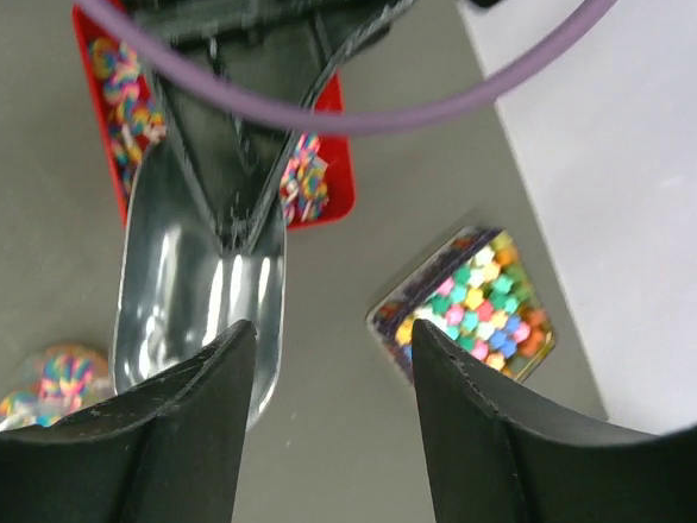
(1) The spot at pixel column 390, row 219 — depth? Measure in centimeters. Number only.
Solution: 48.6
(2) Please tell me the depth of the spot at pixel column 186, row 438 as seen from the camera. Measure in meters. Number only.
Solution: 0.082
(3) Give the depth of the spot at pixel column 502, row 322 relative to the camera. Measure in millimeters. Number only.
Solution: 548
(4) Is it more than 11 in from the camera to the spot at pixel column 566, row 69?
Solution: yes
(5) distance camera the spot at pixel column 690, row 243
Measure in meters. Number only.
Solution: 0.438
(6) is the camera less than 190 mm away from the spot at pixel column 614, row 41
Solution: no
